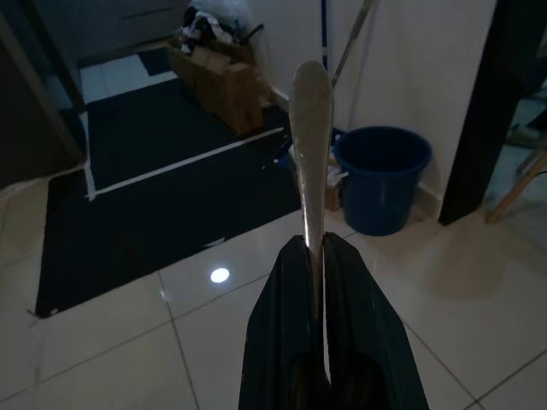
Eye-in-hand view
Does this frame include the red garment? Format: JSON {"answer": false}
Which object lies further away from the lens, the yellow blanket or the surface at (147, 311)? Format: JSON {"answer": null}
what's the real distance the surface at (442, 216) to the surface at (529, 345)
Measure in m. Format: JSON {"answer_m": 0.407}
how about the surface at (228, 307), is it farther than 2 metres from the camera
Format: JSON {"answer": false}
